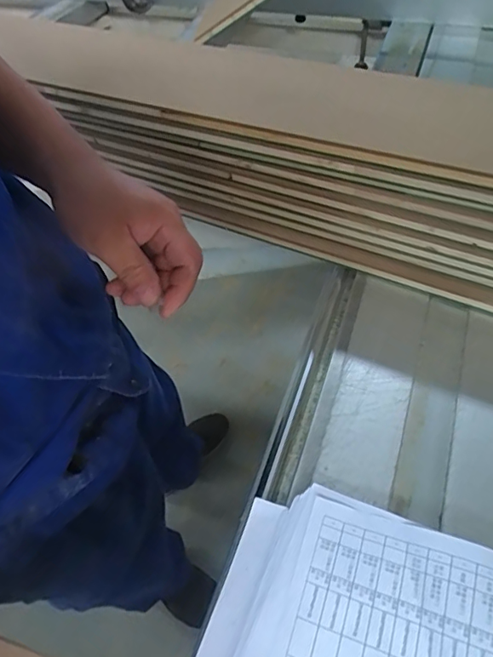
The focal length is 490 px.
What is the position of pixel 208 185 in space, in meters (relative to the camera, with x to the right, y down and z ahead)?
(-0.044, -0.167, 0.566)

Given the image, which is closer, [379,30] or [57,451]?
[57,451]

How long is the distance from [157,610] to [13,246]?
1051 millimetres

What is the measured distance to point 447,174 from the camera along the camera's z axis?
0.395 meters

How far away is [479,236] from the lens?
43.4 centimetres

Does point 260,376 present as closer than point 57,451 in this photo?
No

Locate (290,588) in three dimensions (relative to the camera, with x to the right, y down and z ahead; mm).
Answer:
(32, 183, 355)

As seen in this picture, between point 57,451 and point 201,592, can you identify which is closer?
point 57,451

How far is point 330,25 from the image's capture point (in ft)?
3.173

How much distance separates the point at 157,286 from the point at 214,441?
3.378ft

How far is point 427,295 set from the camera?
1.664ft

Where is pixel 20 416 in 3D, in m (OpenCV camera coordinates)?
(-0.154, 0.060, 0.347)

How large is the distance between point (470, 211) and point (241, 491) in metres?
1.023

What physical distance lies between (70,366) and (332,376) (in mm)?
236

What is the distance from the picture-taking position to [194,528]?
1.222m

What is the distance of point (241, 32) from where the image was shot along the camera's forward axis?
3.212 feet

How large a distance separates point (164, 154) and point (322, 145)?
21.3 cm

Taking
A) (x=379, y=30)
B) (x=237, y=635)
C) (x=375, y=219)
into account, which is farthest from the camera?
(x=379, y=30)

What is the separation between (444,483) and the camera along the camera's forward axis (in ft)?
1.318

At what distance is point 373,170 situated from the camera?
43.0cm

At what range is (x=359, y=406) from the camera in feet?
1.474

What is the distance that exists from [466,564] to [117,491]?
382mm

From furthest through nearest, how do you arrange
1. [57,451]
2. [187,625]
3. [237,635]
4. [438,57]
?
1. [187,625]
2. [438,57]
3. [57,451]
4. [237,635]
